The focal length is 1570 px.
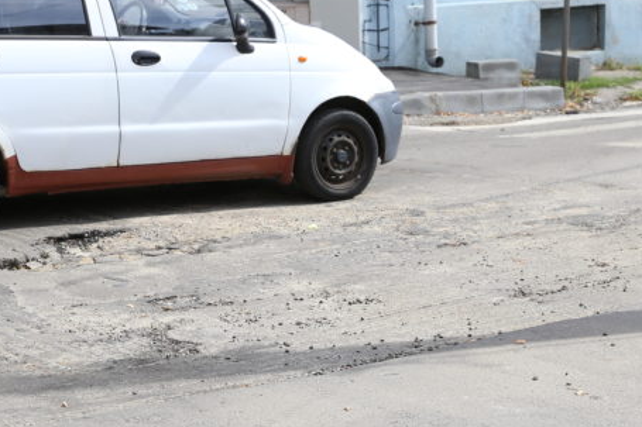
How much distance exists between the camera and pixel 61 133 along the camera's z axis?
345 inches

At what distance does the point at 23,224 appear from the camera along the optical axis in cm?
900

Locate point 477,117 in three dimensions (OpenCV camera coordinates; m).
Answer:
(1.45, -0.89, 14.58)

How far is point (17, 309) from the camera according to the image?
7.12 meters

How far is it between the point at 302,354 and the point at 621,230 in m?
3.02

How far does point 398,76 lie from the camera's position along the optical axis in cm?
1626

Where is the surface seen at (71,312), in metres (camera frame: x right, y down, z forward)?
(-1.14, 0.45, 7.09)

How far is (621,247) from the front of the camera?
8.44m

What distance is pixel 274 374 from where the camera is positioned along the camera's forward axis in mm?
6167

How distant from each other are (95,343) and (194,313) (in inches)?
25.1

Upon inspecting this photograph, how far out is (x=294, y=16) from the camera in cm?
1690

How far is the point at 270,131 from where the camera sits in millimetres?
9534

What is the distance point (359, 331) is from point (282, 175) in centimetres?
302

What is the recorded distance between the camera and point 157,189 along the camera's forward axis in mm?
10226

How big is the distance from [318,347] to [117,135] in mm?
2818

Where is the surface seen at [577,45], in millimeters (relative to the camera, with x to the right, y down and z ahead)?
(3049, -1998, 18744)
